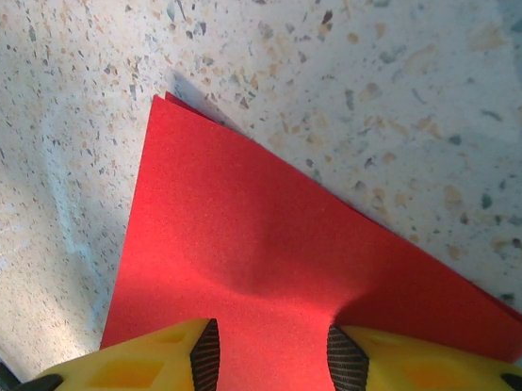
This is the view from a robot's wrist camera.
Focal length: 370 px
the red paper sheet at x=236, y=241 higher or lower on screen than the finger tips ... Higher.
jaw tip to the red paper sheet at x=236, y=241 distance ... 26 millimeters.
